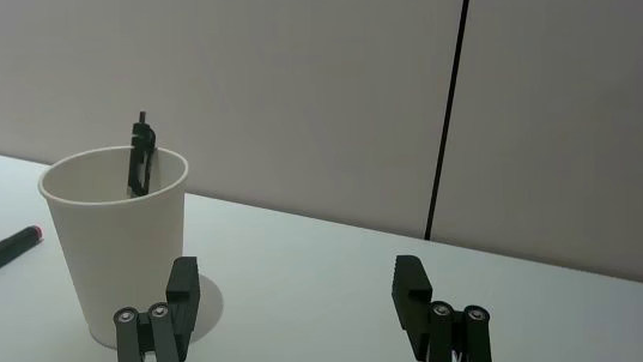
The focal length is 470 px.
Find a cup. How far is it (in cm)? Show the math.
Pixel: (119, 241)
Opposite edges: (65, 261), (182, 219)
Size in pixels = sqrt((182 - 65)**2 + (261 - 219)**2) = 124 px
Real size ~ 7.2 cm
Depth = focal length * real size / size in pixels = 470 * 7.2 / 124 = 27.3 cm
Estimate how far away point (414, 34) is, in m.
0.377
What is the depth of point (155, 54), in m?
0.473
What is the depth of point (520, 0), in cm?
34.0
